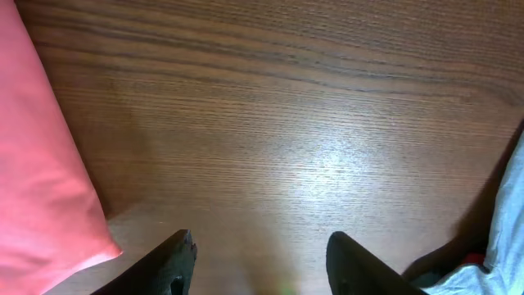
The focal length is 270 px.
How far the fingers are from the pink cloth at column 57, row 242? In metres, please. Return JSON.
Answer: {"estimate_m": 0.142}
